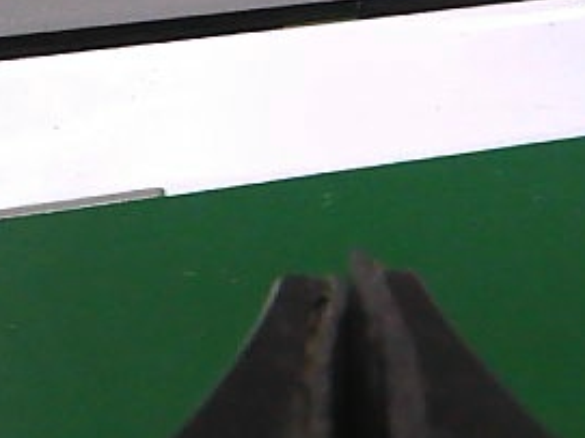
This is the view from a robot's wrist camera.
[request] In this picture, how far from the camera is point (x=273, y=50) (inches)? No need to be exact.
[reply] Looking through the camera, point (x=273, y=50) is about 23 inches away.
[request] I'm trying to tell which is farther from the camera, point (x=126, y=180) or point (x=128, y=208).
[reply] Of the two, point (x=126, y=180) and point (x=128, y=208), the farther is point (x=126, y=180).
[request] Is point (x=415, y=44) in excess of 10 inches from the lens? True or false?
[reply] true
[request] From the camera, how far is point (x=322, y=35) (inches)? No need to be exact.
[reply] The camera is separated from point (x=322, y=35) by 23 inches.
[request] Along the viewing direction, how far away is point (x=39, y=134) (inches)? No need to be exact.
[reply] From the lens, point (x=39, y=134) is about 22 inches away.
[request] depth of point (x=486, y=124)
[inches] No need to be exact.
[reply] The depth of point (x=486, y=124) is 21 inches.
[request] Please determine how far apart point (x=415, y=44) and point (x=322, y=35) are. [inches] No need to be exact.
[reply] Between point (x=415, y=44) and point (x=322, y=35), the distance is 2 inches.
